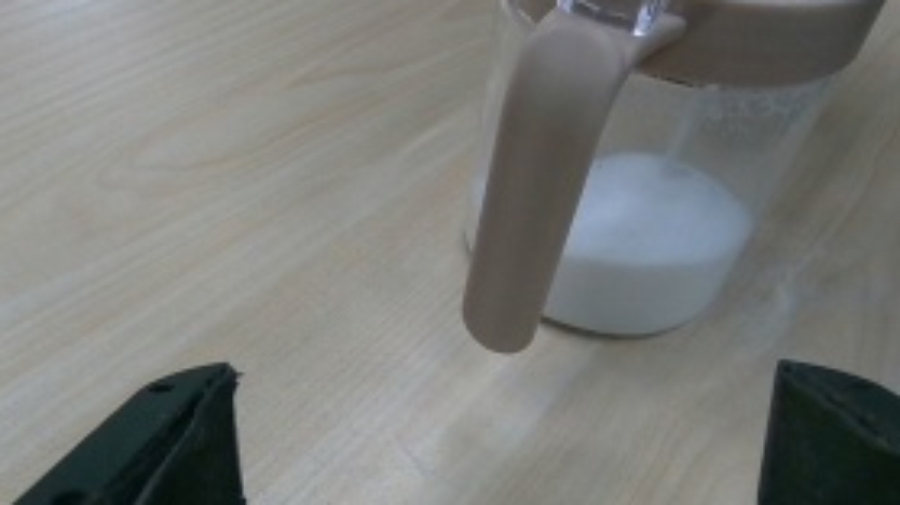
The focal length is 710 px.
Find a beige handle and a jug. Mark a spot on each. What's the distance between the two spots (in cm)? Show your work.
Beige handle: pixel (577, 59), depth: about 11.3 cm
Jug: pixel (668, 66), depth: about 13.0 cm
Gap in the image plane: about 2.1 cm
Depth gap = 13.0 - 11.3 = 1.7 cm
Total distance = sqrt(gap in the image plane^2 + depth gap^2) = sqrt(2.1^2 + 1.7^2) = 2.7 cm
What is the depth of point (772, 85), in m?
0.132
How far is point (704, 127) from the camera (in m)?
0.145
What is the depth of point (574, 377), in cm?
18.4
